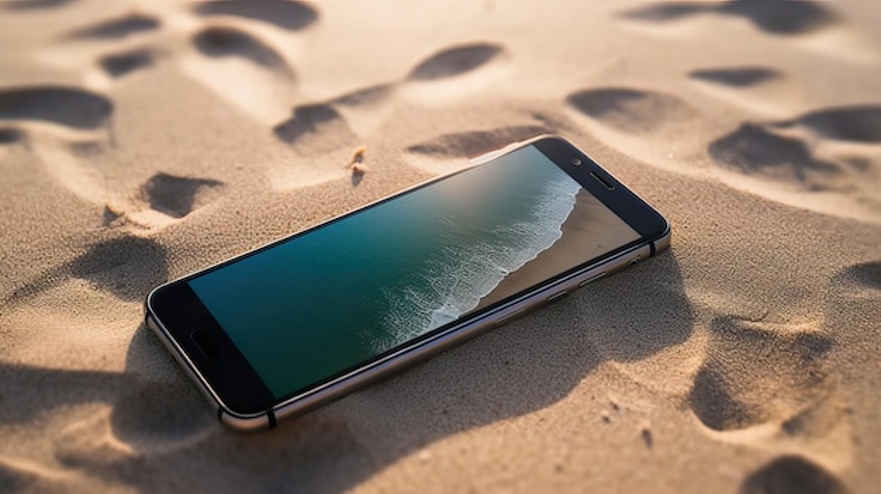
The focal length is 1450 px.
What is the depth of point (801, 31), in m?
0.49
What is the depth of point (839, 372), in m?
0.37
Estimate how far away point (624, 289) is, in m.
0.39
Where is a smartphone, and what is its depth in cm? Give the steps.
Location: (398, 279)
Opposite edges: (179, 359), (635, 194)
Apparent size = sqrt((635 - 179)^2 + (359 - 194)^2) = 485 px
Actual size: about 12.8 cm
Distance = focal length * actual size / apparent size = 1450 * 12.8 / 485 = 38.3 cm
